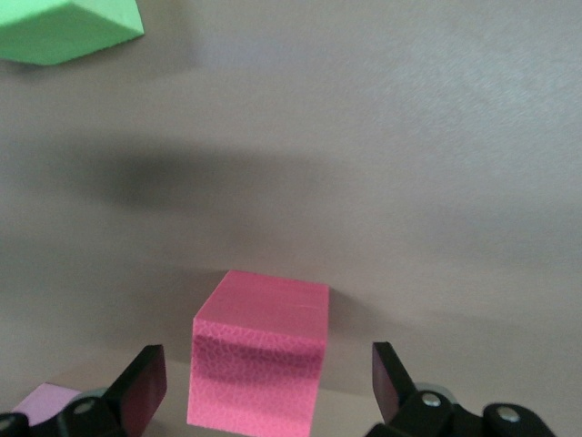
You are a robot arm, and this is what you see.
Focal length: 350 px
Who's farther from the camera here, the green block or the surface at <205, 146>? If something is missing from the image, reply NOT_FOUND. the surface at <205, 146>
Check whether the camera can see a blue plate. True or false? false
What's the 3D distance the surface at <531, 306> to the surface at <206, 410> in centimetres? approx. 18cm
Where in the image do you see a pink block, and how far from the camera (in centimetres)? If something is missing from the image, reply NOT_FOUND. <45, 401>, 24cm
